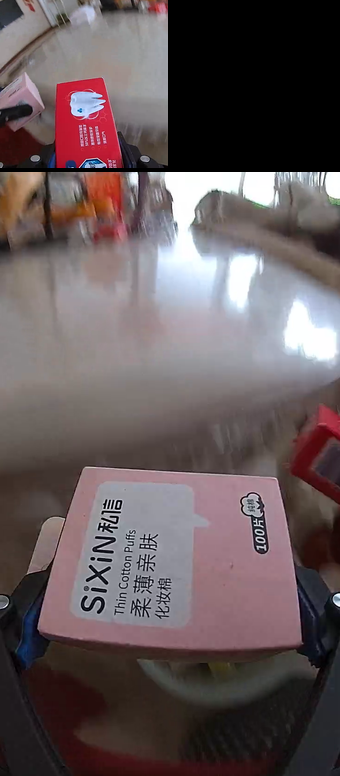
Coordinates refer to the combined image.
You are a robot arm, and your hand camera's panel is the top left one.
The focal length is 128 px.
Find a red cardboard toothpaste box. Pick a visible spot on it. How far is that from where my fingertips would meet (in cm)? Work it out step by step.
Where the fingertips would meet: at (90, 137), depth: about 12.9 cm
Red cardboard toothpaste box: at (88, 135), depth: about 8.5 cm
Ahead = object depth - fingertip depth = 8.5 - 12.9 = -4.4 cm
Right of the fingertips: about -0.2 cm
Down from the fingertips: about -1.3 cm
Straight-line distance = sqrt(ahead^2 + right^2 + down^2) = sqrt((-4.4)^2 + (-0.2)^2 + (-1.3)^2) = 4.6 cm
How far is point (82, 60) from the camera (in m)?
0.279
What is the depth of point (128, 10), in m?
0.472
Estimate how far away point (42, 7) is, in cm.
264.0
